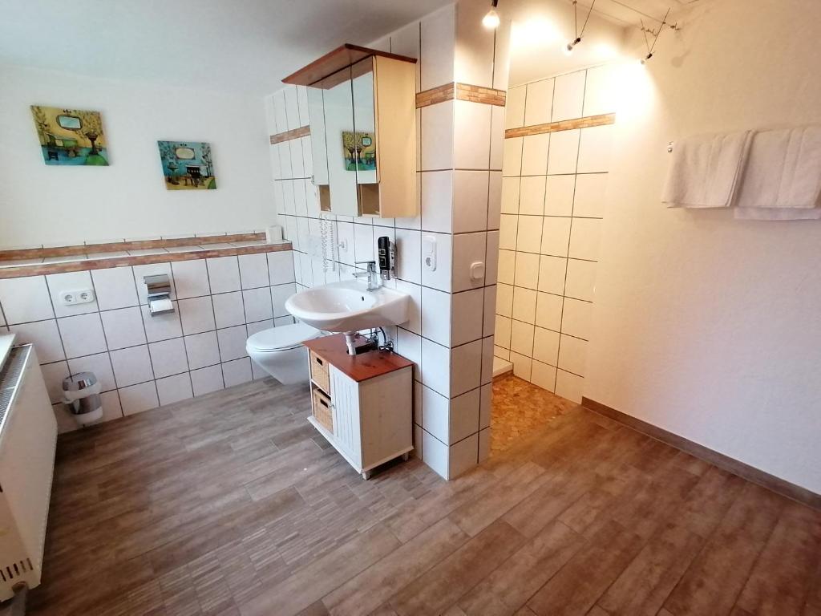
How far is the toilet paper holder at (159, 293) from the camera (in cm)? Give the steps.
Opposite edges: (156, 275), (163, 314)
Real size: about 26.3 cm
Apparent size = sqrt((163 - 156)^2 + (314 - 275)^2) = 40 px
Focal length: about 390 px
Distance from the camera = focal length * real size / apparent size = 390 * 26.3 / 40 = 256.4 cm
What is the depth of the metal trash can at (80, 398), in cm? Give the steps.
Opposite edges: (82, 372), (82, 425)
Real size: about 32.9 cm
Apparent size = 425 - 372 = 53 px
Distance from the camera = focal length * real size / apparent size = 390 * 32.9 / 53 = 242.1 cm
